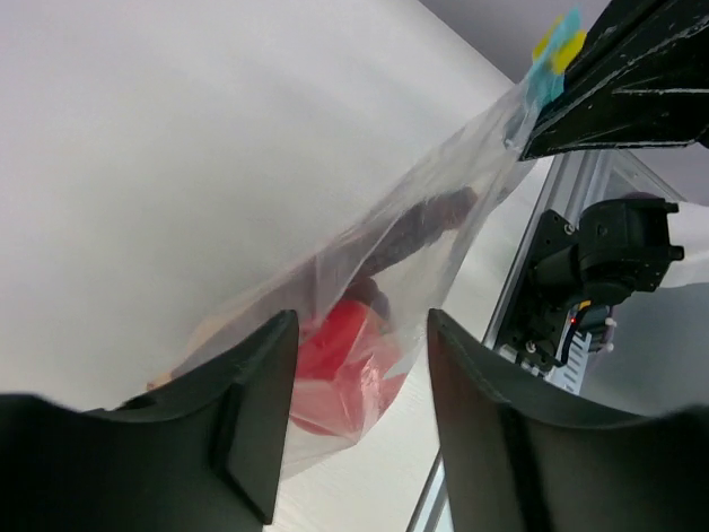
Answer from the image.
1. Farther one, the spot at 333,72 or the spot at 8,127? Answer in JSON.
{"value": "spot at 333,72"}
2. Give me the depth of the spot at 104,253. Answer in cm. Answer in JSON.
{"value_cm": 34.2}
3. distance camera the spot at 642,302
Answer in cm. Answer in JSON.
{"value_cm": 57.3}
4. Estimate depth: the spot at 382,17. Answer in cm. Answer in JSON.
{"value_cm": 55.0}
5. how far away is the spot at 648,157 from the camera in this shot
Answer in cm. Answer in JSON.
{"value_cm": 66.7}
